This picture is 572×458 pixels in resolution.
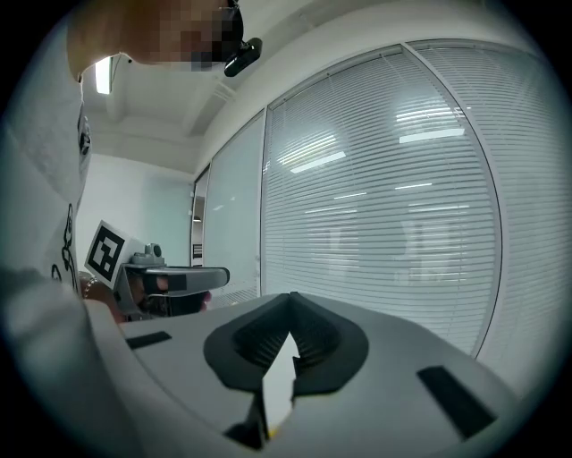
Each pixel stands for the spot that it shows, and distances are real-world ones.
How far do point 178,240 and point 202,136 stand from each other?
2414 millimetres

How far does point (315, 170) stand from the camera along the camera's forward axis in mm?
639

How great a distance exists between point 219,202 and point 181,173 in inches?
71.96

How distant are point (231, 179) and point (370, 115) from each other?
1177 mm

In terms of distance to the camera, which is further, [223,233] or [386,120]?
[223,233]

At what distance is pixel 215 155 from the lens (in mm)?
1611

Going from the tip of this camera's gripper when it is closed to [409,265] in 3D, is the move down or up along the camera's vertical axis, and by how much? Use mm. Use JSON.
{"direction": "down", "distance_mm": 80}

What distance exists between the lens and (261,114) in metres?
1.011

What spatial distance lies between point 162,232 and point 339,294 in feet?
9.101

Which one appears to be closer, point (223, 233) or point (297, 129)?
point (297, 129)

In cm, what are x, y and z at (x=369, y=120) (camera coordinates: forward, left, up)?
(46.6, -38.4, 49.6)

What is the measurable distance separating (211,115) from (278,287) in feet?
10.552

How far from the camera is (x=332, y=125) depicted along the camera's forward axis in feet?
1.922

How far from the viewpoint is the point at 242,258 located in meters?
0.957

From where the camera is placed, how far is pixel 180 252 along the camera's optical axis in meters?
2.082

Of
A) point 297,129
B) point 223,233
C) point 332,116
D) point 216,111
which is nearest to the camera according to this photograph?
point 332,116

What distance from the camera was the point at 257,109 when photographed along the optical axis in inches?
39.76

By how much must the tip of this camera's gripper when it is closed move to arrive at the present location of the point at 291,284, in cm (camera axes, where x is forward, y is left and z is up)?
(57.8, -3.5, -25.2)

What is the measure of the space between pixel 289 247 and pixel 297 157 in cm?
50.7

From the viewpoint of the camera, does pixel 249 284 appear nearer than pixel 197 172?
Yes

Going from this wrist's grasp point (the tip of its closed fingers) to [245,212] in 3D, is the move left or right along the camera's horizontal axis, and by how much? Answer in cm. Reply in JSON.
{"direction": "left", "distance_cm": 29.9}

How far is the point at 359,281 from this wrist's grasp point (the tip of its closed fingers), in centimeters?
50.3

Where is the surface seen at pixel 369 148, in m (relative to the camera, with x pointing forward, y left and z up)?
(0.475, -0.355, 0.336)

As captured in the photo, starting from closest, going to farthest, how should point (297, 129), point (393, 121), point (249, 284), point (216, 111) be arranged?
1. point (393, 121)
2. point (297, 129)
3. point (249, 284)
4. point (216, 111)

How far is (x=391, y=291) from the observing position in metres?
0.398

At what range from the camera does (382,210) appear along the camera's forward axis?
17.47 inches

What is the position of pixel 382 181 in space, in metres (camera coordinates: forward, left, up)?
(0.447, -0.373, 0.181)
